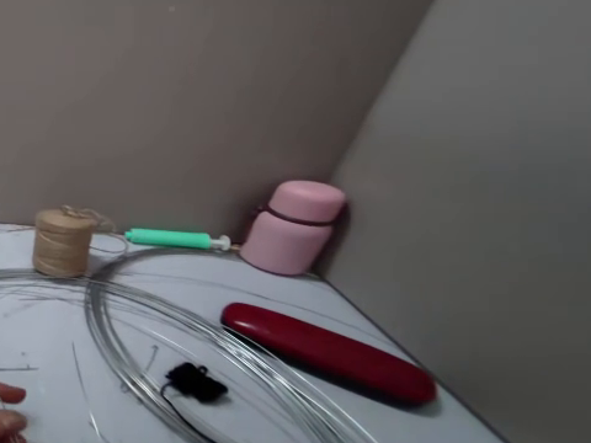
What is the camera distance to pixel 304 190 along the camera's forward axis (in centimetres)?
68.6

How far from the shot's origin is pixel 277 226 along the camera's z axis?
0.713 meters

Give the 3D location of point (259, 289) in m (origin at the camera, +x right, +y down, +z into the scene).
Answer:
(-0.023, 0.126, 0.689)

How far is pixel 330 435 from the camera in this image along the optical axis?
19.82 inches

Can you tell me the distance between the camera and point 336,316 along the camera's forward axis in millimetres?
695

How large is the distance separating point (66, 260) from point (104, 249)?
0.113m

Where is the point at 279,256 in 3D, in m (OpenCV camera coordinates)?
(0.001, 0.071, 0.741)

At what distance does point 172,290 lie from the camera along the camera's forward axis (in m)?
0.609

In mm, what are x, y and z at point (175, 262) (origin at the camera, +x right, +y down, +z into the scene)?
(-118, 93, 685)

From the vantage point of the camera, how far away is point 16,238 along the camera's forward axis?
58.4 cm

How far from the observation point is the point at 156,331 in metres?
0.521

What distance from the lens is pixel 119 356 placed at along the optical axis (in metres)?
0.462

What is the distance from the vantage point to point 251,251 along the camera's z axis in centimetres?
74.2
